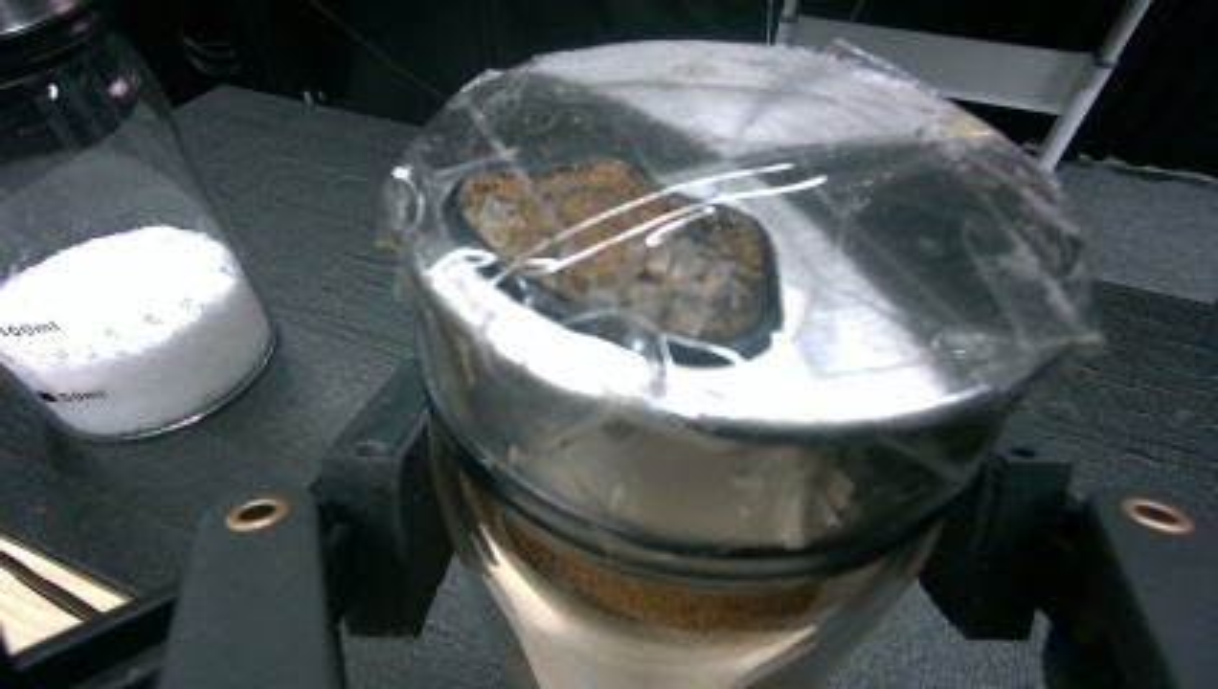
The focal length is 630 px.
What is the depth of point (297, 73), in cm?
137.7
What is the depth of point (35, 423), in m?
0.166
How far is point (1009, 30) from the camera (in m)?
1.487
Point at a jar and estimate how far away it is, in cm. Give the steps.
Position in the image: (136, 334)
Opposite edges: (137, 58), (137, 434)
Apparent span = 434 − 58 = 376 px
Real span ≈ 9.2 cm
Depth = focal length × real span ÷ apparent span = 630 × 9.2 ÷ 376 = 15.4 cm
